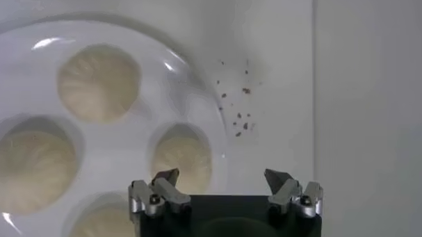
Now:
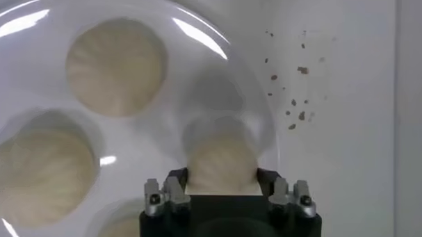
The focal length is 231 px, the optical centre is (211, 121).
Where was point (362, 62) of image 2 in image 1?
[290, 86]
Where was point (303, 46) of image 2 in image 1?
[246, 72]
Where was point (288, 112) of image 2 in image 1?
[235, 123]
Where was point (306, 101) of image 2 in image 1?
[248, 115]
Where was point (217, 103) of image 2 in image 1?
[180, 114]
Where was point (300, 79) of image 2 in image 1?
[244, 98]
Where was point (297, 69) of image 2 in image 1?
[242, 90]
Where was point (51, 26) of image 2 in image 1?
[46, 47]
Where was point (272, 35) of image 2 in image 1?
[223, 63]
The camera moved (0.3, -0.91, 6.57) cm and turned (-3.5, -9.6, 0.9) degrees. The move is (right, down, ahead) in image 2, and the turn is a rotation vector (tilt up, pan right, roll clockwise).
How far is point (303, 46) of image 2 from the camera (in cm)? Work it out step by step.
Same point in image 1: (246, 72)
Lens distortion: small
Corrected for the turn = (246, 72) rotated by (3.5, 9.6, -0.9) degrees = (287, 54)
Disparity in x = 287 − 303 = -16 px
Pixels from centre = 287 − 211 = 76 px
Depth = (focal length × move right − pixels from centre × move ahead) ÷ disparity = (231 × 0.3 − 76 × 6.57) ÷ (-16) = (69.3 − 499.32) ÷ (-16) = -430.02 ÷ (-16) = 26.9 cm
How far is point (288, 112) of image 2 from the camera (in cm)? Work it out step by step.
Same point in image 1: (235, 123)
Lens distortion: small
Corrected for the turn = (235, 123) rotated by (3.5, 9.6, -0.9) degrees = (275, 108)
Disparity in x = 275 − 288 = -13 px
Pixels from centre = 275 − 211 = 64 px
Depth = (focal length × move right − pixels from centre × move ahead) ÷ disparity = (231 × 0.3 − 64 × 6.57) ÷ (-13) = (69.3 − 420.48) ÷ (-13) = -351.18 ÷ (-13) = 27.0 cm
